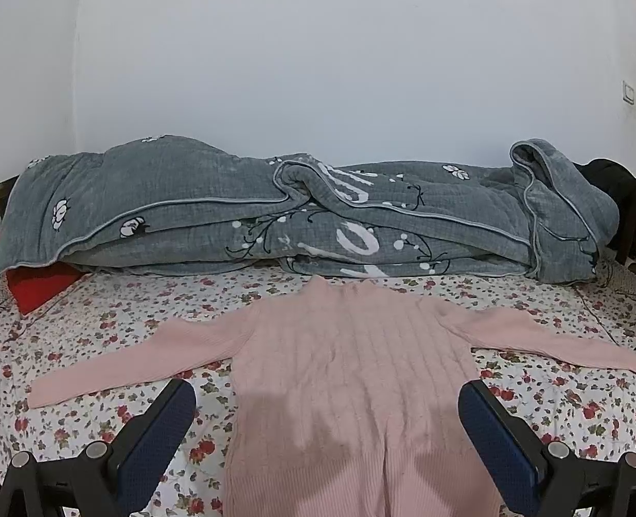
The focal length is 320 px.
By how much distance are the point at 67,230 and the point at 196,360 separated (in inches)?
20.04

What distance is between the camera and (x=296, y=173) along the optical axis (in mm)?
708

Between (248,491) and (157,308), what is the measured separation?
0.443 metres

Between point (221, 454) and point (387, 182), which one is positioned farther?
point (387, 182)

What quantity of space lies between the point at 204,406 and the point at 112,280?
0.538 m

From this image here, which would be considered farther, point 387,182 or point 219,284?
point 387,182

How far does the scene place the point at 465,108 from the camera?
0.865 m

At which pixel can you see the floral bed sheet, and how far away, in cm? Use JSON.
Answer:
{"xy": [90, 429], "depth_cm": 30.3}

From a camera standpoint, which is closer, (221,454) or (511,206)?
(221,454)

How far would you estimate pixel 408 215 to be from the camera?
2.245 feet

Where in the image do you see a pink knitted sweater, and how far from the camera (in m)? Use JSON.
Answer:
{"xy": [352, 398], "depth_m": 0.369}

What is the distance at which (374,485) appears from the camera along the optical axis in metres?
0.264

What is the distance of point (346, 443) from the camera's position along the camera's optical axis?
311mm

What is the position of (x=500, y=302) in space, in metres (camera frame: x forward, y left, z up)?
(0.589, -0.387, -0.085)

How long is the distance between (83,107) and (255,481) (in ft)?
4.286

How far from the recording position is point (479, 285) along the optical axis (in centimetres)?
65.6

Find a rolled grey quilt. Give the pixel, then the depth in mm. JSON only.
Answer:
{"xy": [281, 212], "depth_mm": 703}

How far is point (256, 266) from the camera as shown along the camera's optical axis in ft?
2.477

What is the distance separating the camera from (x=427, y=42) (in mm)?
785

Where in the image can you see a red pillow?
(40, 283)

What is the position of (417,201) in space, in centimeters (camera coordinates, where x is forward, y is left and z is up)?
(72.1, -23.3, 13.8)
